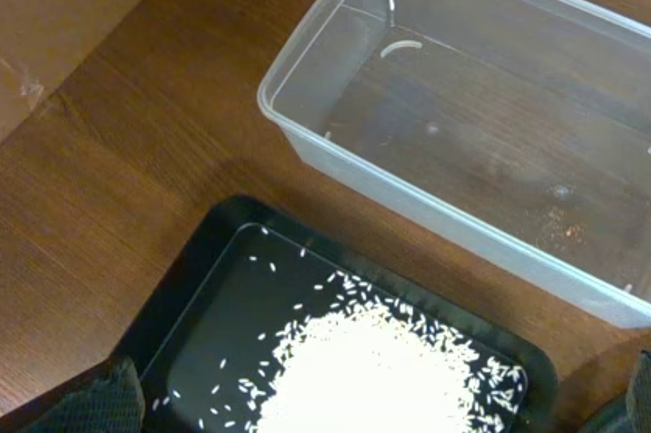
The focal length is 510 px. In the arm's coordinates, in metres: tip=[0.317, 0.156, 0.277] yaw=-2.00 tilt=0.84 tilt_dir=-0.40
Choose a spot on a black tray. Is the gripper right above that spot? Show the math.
Black tray: pixel (223, 301)
Where the gripper would land: (398, 399)
Gap right in the picture ≈ -0.134 m
Gap up in the picture ≈ 0.070 m
Picture right, in the arm's axes = (cos(yaw), sin(yaw)) = (cos(-2.00), sin(-2.00)) = (-0.416, -0.909)
Picture up, in the arm's axes = (-sin(yaw), cos(yaw)) = (0.909, -0.416)
Move = gap right × picture right + gap up × picture up = -0.134 × (-0.416, -0.909) + 0.070 × (0.909, -0.416) = (0.119, 0.093) m
New position = tip + move = (0.317, 0.156) + (0.119, 0.093) = (0.436, 0.249) m
Length of the move = √(0.119² + 0.093²) = 0.151 m
Lined up (within 0.02 m)? 0.151 ≥ 0.02, so no
